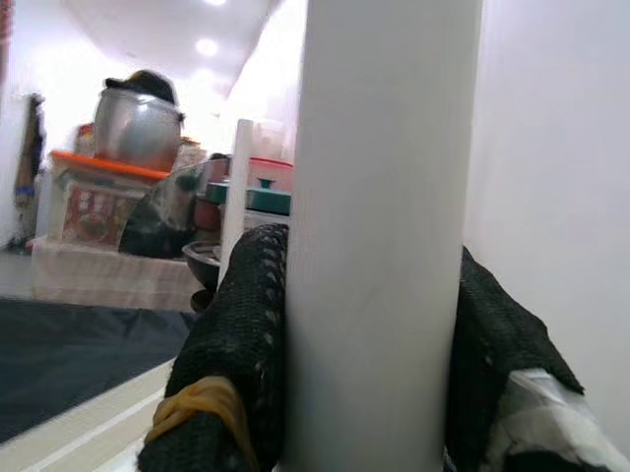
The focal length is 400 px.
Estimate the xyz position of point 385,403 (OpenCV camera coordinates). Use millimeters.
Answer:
(11, 27, 61)

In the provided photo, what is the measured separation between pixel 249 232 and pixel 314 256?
0.078ft

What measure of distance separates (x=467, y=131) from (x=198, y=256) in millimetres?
937

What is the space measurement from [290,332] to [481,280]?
0.034m

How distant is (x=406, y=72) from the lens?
0.192 ft

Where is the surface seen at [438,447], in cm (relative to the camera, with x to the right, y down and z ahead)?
(2.1, 3.7, 6.7)

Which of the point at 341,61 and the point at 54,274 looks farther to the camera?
the point at 54,274

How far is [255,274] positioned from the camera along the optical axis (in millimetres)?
68

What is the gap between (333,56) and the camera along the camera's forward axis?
61mm

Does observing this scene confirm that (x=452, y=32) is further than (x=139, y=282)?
No

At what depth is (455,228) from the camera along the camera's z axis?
63 mm

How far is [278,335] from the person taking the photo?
0.062 meters

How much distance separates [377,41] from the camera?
0.193 ft

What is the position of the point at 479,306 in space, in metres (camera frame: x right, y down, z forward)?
(0.026, 0.013, 0.063)

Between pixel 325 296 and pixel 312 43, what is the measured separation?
40 mm

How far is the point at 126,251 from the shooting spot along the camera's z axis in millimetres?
1127

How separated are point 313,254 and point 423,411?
0.031 m

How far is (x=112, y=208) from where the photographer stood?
3.715 ft

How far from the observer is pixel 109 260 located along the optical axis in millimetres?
1121

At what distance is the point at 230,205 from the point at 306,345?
0.563m

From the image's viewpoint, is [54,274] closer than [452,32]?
No
